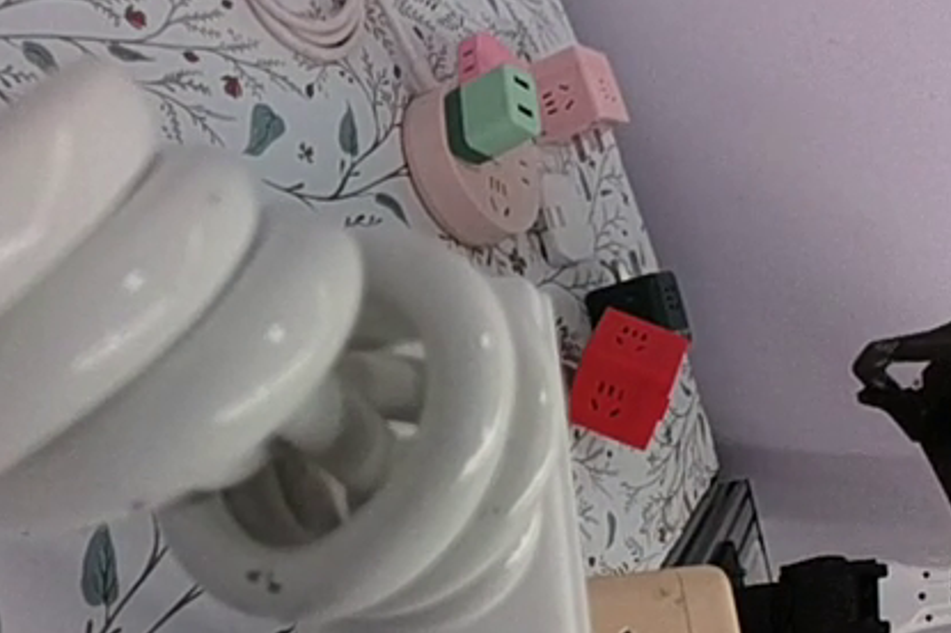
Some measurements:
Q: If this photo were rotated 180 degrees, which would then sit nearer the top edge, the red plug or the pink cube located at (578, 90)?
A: The red plug
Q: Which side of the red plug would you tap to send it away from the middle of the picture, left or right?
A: Left
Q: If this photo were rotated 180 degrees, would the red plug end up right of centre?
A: No
